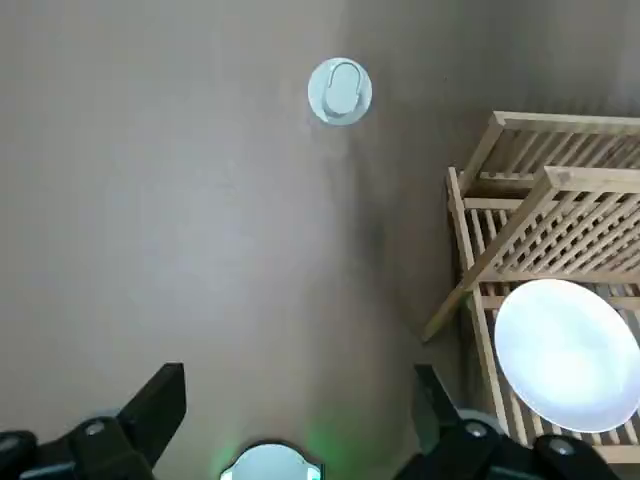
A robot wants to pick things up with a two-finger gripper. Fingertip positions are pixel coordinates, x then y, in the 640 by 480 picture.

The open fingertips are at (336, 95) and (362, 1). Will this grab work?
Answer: No

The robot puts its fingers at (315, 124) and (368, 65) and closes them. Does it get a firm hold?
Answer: Yes

